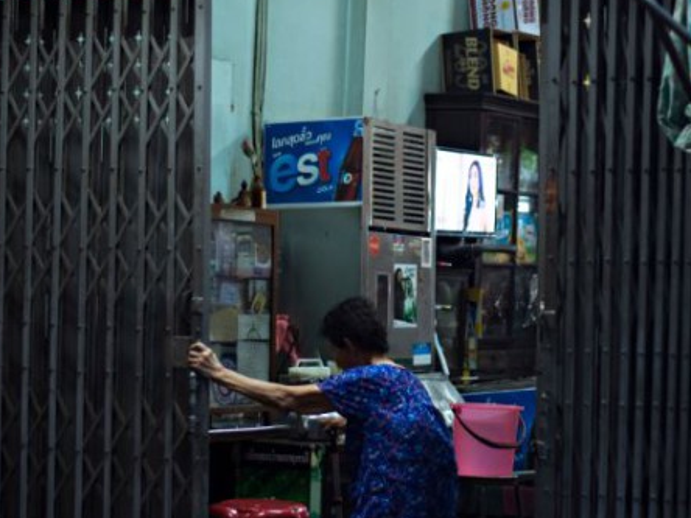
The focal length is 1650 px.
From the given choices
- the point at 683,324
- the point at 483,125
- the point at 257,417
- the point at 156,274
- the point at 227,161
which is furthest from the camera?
the point at 483,125

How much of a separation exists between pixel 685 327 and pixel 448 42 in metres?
6.64

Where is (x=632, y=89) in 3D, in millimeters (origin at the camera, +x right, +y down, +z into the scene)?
(1041, -615, 5922)

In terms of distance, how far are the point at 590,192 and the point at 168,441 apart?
82.0 inches

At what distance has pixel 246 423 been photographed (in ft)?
27.5

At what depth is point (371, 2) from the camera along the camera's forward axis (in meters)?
11.6

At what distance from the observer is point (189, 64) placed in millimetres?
6878

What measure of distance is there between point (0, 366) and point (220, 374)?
4.02 ft

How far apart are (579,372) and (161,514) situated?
6.33ft

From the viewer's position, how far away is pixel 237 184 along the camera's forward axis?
10.3m

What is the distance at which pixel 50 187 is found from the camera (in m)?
7.18

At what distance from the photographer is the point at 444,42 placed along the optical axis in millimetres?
12251

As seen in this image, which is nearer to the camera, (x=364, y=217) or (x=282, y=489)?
(x=282, y=489)

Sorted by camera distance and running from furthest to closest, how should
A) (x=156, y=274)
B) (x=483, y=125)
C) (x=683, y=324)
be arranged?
(x=483, y=125)
(x=156, y=274)
(x=683, y=324)

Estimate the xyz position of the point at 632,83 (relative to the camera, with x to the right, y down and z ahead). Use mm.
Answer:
(1041, -637, 5921)

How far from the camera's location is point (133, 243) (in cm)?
698

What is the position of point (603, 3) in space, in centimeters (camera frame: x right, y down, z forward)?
(95, -94, 601)

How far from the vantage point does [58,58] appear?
716 centimetres

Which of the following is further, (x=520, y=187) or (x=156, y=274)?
(x=520, y=187)

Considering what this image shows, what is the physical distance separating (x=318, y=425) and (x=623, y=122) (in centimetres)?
220

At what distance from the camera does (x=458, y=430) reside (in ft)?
25.7

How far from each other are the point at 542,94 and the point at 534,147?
6919 millimetres

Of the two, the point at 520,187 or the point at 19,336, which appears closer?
the point at 19,336
